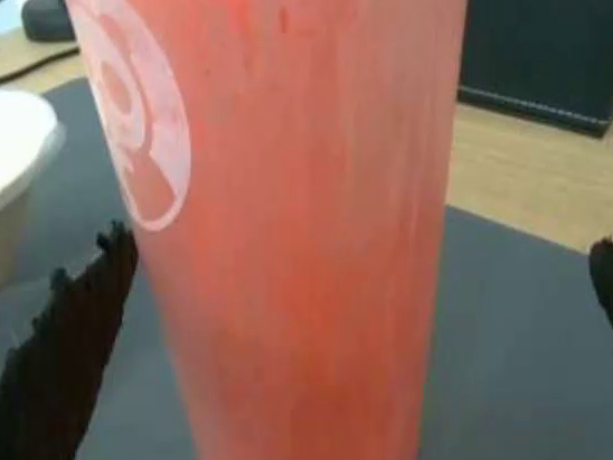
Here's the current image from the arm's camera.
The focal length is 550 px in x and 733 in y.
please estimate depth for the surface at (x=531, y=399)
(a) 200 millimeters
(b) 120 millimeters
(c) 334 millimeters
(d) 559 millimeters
(a)
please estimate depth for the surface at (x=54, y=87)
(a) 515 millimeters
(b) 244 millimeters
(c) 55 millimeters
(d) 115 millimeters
(a)
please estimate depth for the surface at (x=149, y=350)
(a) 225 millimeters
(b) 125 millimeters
(a)
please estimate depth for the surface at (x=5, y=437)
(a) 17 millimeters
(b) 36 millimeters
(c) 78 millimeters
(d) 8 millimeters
(c)
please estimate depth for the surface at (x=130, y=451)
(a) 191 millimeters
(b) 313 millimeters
(a)
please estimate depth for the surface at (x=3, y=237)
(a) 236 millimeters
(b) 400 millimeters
(a)
